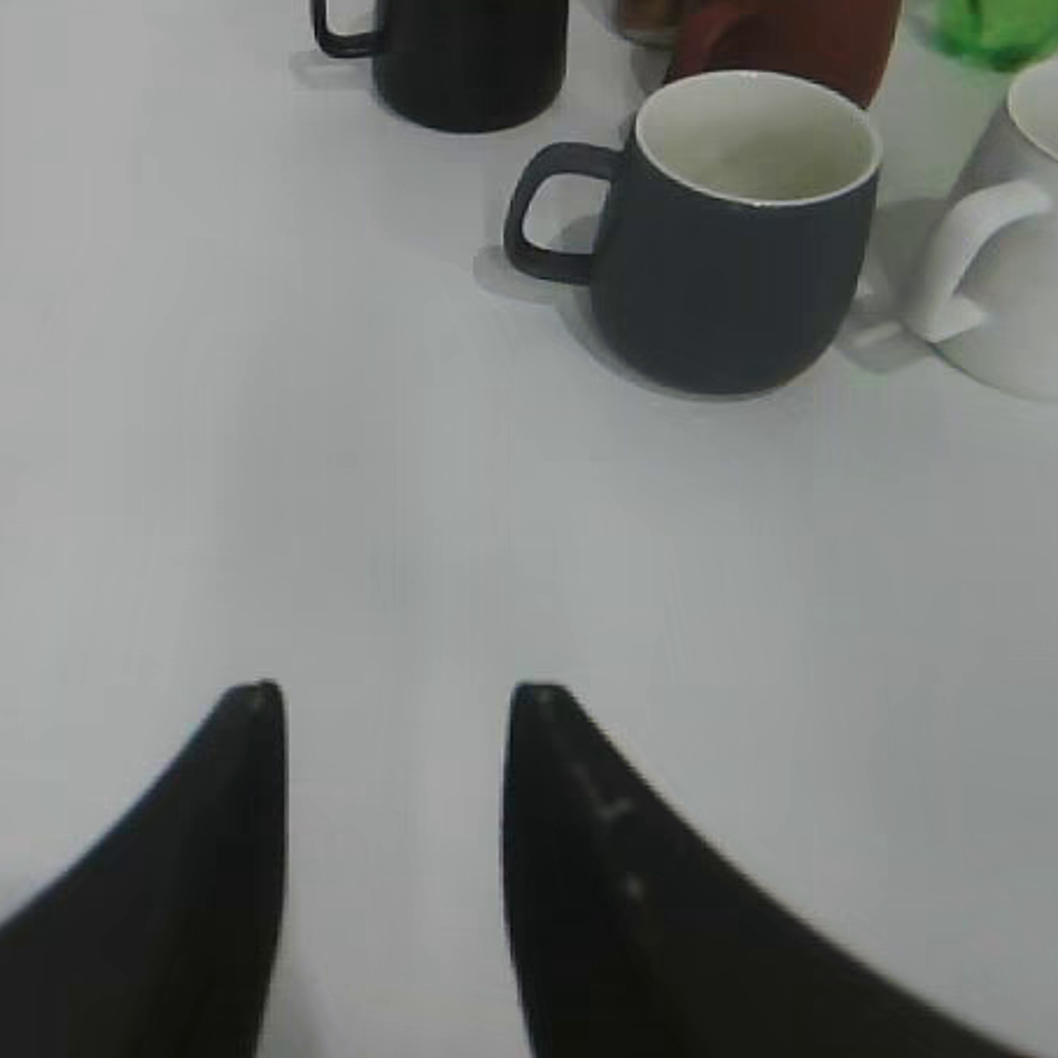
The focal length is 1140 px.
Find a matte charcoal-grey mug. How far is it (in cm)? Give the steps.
Location: (725, 259)
Edge pixels: (524, 179), (860, 264)
Span in pixels = sqrt((860 - 524)^2 + (264 - 179)^2) = 347 px
True span ≈ 11.7 cm
Distance = focal length * true span / span in pixels = 1140 * 11.7 / 347 = 38.4 cm
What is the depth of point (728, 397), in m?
0.404
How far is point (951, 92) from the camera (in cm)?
54.4
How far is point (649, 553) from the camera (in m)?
0.358
